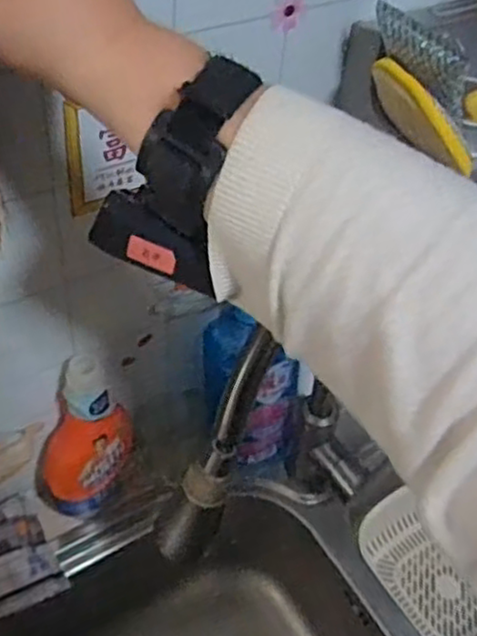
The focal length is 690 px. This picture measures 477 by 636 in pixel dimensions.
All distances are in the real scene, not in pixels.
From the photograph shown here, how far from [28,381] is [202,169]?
42.0 cm

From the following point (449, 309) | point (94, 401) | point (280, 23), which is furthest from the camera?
point (94, 401)

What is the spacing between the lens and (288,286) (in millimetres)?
277

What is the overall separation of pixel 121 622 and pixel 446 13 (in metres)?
0.758

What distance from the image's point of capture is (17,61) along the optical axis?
0.907 feet

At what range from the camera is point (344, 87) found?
0.578 meters

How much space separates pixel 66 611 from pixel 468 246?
2.476ft

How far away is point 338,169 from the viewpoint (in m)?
0.258

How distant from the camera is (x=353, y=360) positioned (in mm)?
280

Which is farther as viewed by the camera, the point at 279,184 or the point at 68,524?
the point at 68,524

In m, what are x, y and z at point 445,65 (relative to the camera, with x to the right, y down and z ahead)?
(0.144, -0.177, 0.470)

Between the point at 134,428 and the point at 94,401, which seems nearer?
the point at 94,401

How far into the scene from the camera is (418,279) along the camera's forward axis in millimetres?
256

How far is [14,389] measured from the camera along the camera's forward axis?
628mm

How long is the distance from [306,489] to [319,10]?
51.4 cm

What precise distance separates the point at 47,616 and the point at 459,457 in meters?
0.703

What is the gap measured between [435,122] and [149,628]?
685mm

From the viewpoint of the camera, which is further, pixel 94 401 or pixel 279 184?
pixel 94 401

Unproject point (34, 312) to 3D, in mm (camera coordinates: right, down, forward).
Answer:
(-172, -6, 570)

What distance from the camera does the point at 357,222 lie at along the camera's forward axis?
10.16 inches

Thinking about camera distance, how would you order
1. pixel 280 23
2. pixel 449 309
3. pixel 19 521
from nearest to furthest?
pixel 449 309 < pixel 280 23 < pixel 19 521

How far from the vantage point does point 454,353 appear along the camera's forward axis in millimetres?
259

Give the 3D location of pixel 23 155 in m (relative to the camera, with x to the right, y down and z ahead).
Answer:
(-0.149, -0.113, 0.457)
